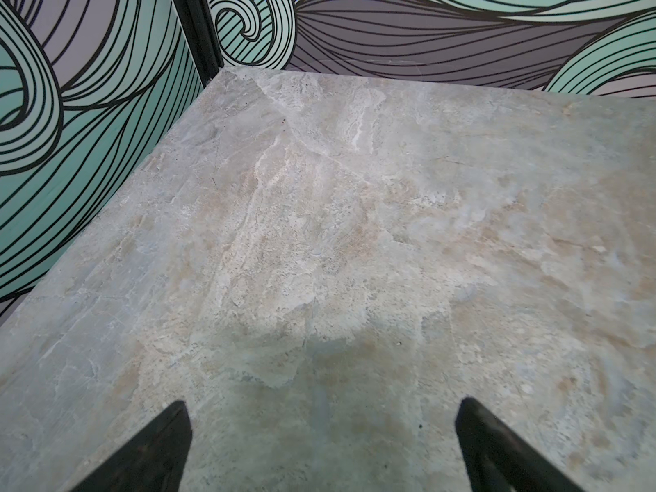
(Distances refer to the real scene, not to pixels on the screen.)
Going straight from pixel column 461, row 395 to pixel column 26, row 253 covers 34.7 cm.
distance from pixel column 609, row 138 to pixel column 9, row 404 is roughly 50.3 cm
The direct distance between pixel column 485, row 277 and pixel column 488, row 433 works out to 13.6 cm.
Pixel column 609, row 138 appears at a camera distance of 27.5 cm.
The distance from the camera to pixel column 26, row 253 is 22.8 cm.
In this image, the depth of pixel column 461, row 395 is roughly 15.0 cm.
Pixel column 485, row 277 and pixel column 488, row 433 differ in depth, and the closer of them is pixel column 488, row 433.
